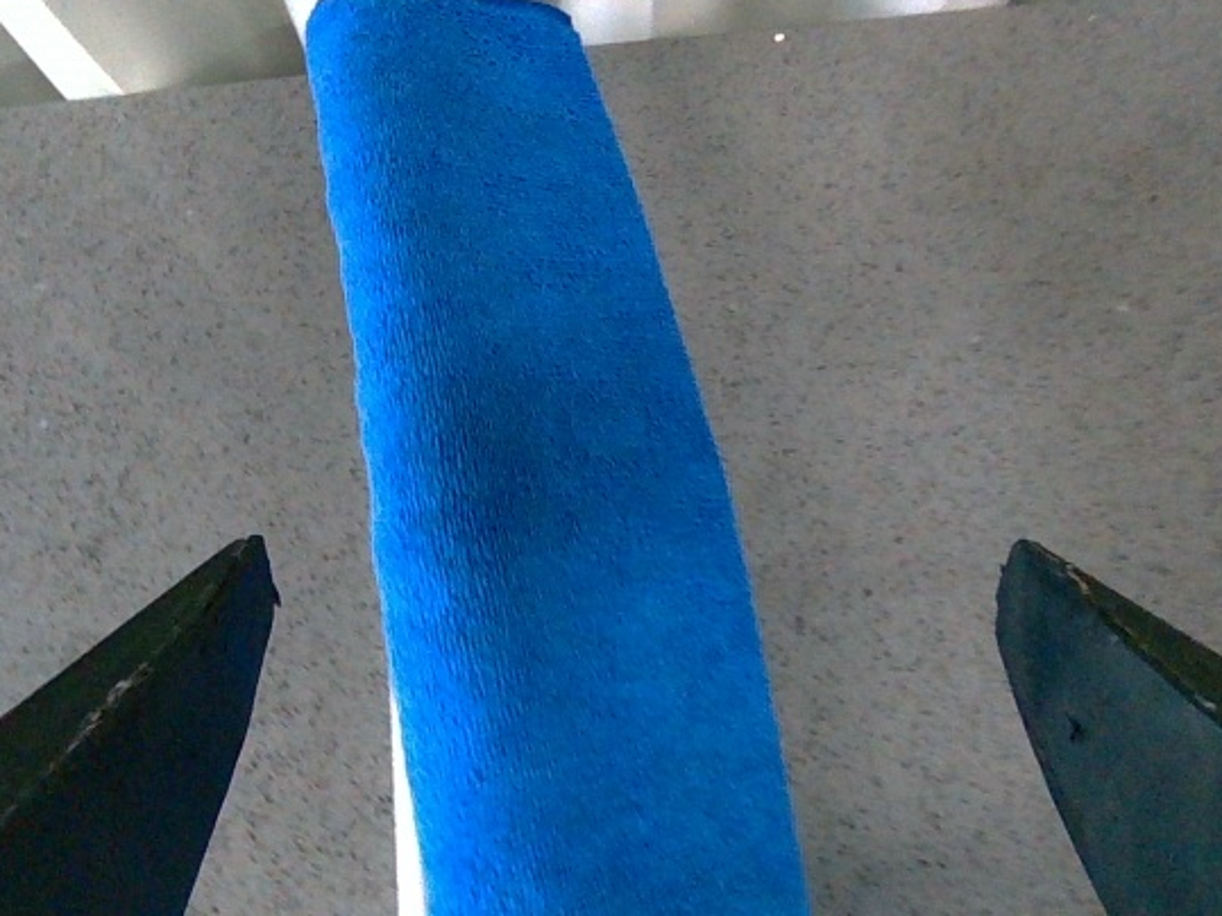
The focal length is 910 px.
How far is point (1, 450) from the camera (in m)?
0.41
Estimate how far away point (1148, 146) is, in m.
0.43
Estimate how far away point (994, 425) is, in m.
0.38
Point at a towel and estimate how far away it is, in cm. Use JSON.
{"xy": [592, 740], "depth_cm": 20.4}
